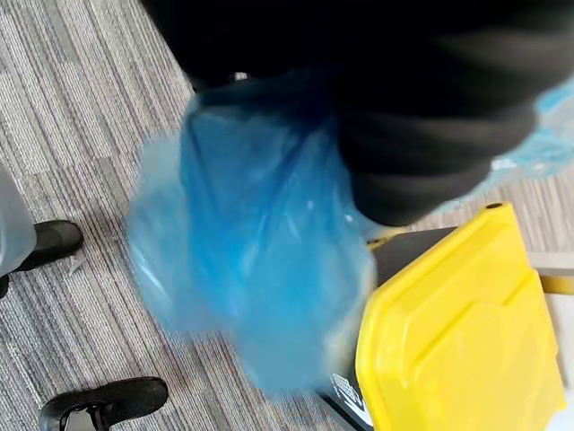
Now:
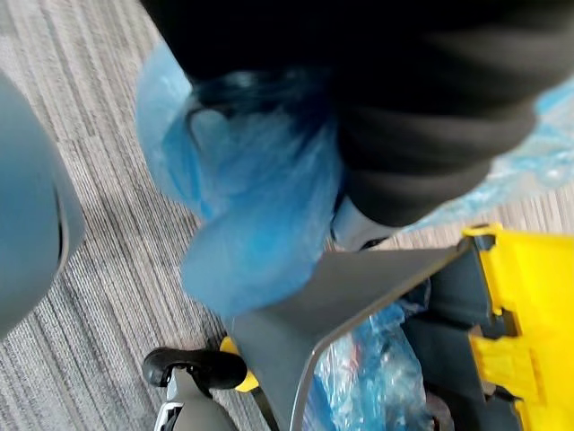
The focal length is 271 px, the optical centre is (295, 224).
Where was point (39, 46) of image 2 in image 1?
[91, 73]
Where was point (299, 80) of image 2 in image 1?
on the gripper
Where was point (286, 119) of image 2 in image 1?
moved
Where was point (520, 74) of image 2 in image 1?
on the gripper
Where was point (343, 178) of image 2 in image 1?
on the gripper
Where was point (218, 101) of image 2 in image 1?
on the gripper
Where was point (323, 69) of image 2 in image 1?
on the gripper
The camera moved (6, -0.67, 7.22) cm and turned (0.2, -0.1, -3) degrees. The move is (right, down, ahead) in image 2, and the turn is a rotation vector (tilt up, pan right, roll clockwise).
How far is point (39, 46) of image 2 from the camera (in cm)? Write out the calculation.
In image 1: (91, 73)
Lens distortion: too large to triangulate
Depth by eye ≈ 45.9 cm
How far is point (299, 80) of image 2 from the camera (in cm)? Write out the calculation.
In image 1: it moves with the camera, so can't triangulate
Depth by eye ≈ 7.3 cm
